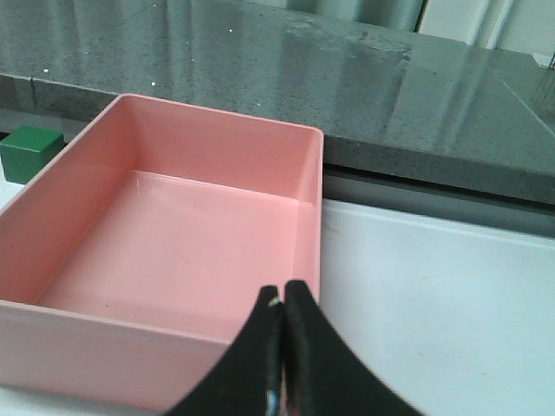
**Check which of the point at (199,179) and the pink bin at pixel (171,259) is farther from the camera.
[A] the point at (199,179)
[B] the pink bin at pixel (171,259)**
[A] the point at (199,179)

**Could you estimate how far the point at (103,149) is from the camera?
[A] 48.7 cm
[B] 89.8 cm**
[A] 48.7 cm

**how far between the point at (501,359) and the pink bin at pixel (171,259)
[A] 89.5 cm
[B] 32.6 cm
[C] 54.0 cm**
[B] 32.6 cm

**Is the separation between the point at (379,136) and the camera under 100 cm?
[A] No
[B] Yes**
[B] Yes

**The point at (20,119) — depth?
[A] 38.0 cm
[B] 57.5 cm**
[B] 57.5 cm

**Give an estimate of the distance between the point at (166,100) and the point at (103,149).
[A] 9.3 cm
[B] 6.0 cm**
[A] 9.3 cm

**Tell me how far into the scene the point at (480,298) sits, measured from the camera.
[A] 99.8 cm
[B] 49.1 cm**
[B] 49.1 cm

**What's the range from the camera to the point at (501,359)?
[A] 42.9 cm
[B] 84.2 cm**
[A] 42.9 cm

